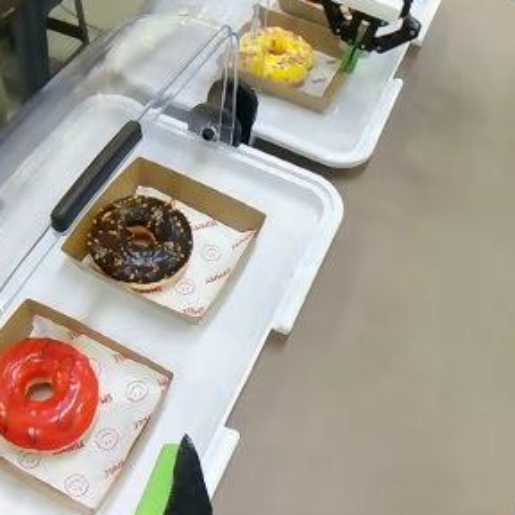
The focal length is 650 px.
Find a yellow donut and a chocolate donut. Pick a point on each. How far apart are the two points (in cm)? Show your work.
Yellow donut: at (276, 54), depth: about 75.2 cm
Chocolate donut: at (140, 242), depth: about 55.6 cm
Difference across the image: about 25.0 cm
Depth difference = 75.2 - 55.6 = 19.6 cm
Straight-line distance = sqrt(difference across the image^2 + depth difference^2) = sqrt(25.0^2 + 19.6^2) = 31.8 cm
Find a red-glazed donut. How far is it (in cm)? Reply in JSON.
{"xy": [38, 424], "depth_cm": 43.6}
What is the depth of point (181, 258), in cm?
56.0
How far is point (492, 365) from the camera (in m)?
0.596
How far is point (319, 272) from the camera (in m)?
0.615
